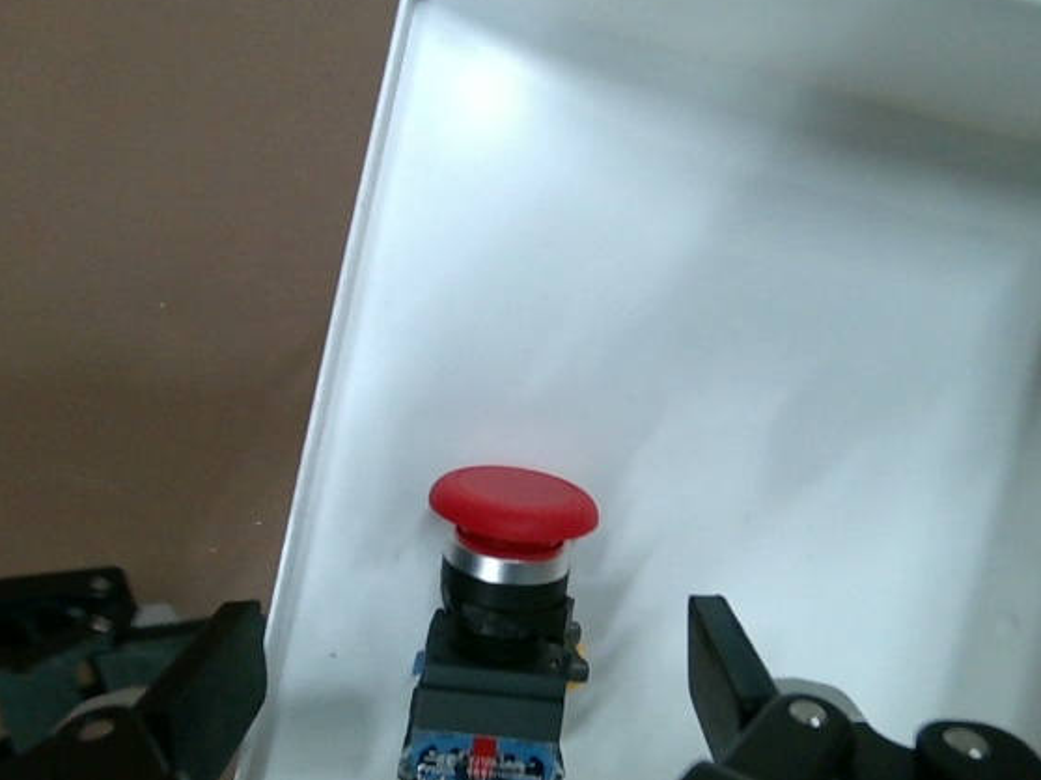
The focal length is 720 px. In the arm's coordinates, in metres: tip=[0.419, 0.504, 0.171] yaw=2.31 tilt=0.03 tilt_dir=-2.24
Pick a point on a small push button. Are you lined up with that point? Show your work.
Small push button: pixel (495, 616)
Spot straight below the gripper: (475, 611)
Error right in the image ≈ 0.005 m
Error up in the image ≈ 0.004 m
Image right, in the arm's axes = (cos(yaw), sin(yaw)) = (cos(2.31), sin(2.31)) = (-0.674, 0.739)
Image up, in the arm's axes = (-sin(yaw), cos(yaw)) = (-0.739, -0.674)
Move = error right * image right + error up * image up = 0.005 * (-0.674, 0.739) + 0.004 * (-0.739, -0.674) = (-0.006, 0.001) m
Goal = tip + move = (0.419, 0.504) + (-0.006, 0.001) = (0.413, 0.505) m
Distance to move = sqrt((-0.006)^2 + 0.001^2) = 0.006 m
Lined up (within 0.02 m)? 0.006 < 0.02, so yes
